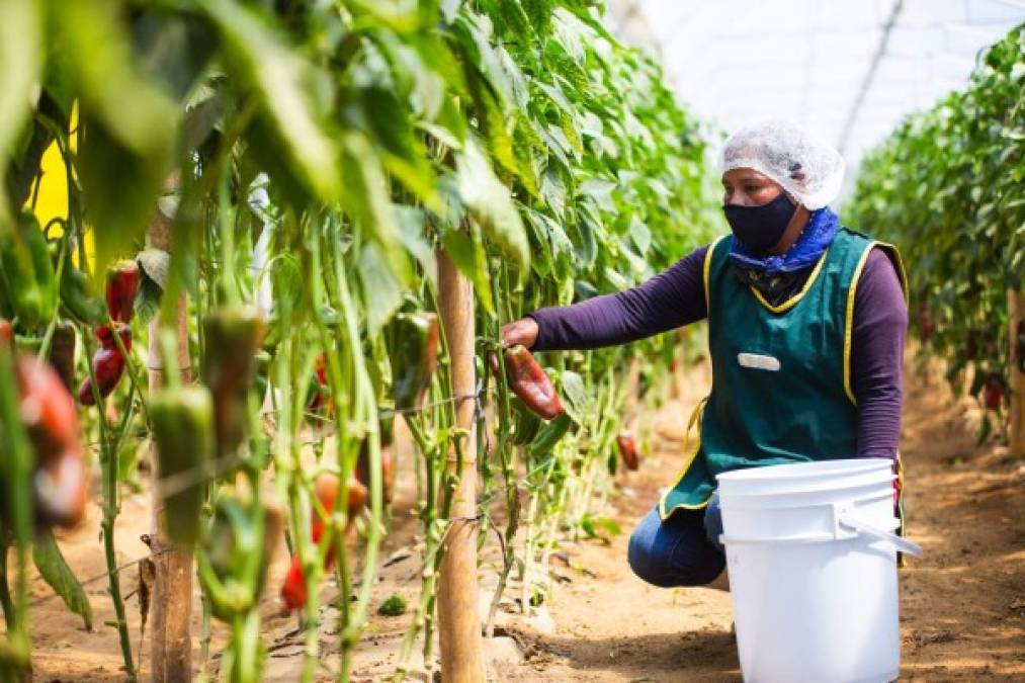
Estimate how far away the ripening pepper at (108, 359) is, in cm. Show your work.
Opposite edges: (118, 324), (94, 404)
Physical size ≈ 14.7 cm
Size in pixels = √((118 − 94)² + (404 − 324)²) = 84 px
Focal length ≈ 1190 px
Depth = focal length × physical size / size in pixels = 1190 × 14.7 / 84 = 208.2 cm
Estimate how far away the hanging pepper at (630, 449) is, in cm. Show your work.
Opposite edges: (624, 432), (634, 471)
Physical size ≈ 14.0 cm
Size in pixels = √((634 − 624)² + (471 − 432)²) = 40 px
Depth = focal length × physical size / size in pixels = 1190 × 14.0 / 40 = 416.5 cm
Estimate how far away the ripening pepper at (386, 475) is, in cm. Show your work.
Opposite edges: (392, 447), (383, 502)
Physical size ≈ 7.4 cm
Size in pixels = √((392 − 383)² + (502 − 447)²) = 56 px
Depth = focal length × physical size / size in pixels = 1190 × 7.4 / 56 = 157.2 cm
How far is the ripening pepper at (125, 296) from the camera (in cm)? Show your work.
Opposite edges: (127, 261), (116, 322)
Physical size ≈ 10.6 cm
Size in pixels = √((127 − 116)² + (322 − 261)²) = 62 px
Depth = focal length × physical size / size in pixels = 1190 × 10.6 / 62 = 203.5 cm
